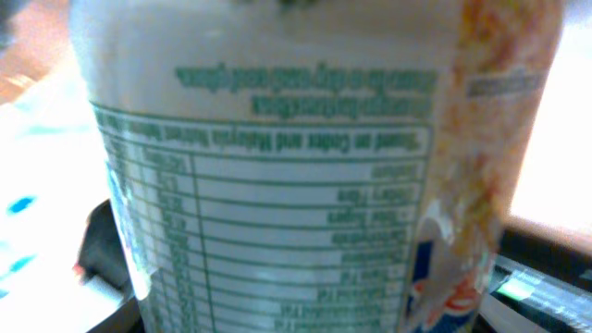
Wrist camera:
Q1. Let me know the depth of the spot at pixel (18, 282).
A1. 74.1 centimetres

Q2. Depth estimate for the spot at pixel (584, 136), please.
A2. 10.2 centimetres

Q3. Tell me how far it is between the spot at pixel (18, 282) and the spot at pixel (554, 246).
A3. 104.1 centimetres

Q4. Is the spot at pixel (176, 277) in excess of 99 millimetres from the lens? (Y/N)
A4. N

